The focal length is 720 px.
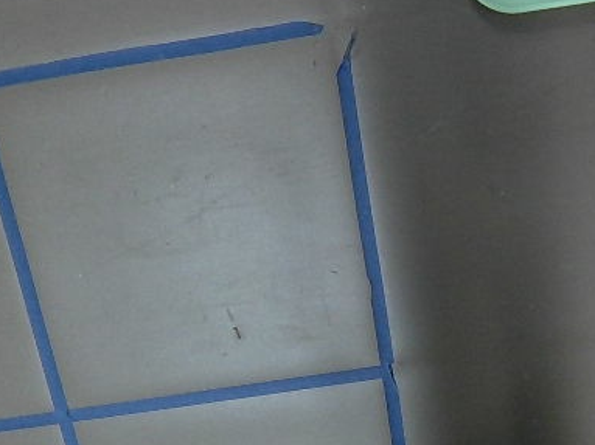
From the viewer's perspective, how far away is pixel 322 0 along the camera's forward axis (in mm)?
460

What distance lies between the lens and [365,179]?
47.6 centimetres

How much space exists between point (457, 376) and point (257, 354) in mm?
142

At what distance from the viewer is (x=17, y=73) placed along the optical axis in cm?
48.7

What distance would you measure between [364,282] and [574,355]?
0.515 feet

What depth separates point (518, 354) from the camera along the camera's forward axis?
487 millimetres

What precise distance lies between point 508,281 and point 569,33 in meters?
0.165

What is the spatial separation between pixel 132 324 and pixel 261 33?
0.708 feet

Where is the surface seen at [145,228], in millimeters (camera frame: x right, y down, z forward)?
(-101, 5, 496)

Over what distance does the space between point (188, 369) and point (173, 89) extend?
0.192m

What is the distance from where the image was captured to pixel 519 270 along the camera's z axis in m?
0.477

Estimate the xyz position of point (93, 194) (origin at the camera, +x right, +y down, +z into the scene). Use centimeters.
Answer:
(-13.4, -1.8, 49.6)

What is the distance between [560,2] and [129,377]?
38.1cm

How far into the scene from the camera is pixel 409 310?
19.26 inches

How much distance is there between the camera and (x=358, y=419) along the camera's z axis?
507 mm

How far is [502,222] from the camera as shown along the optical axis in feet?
1.549

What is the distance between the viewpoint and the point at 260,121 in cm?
47.6

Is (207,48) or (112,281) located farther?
(112,281)

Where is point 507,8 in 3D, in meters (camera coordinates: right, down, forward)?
(0.129, -0.132, 0.442)
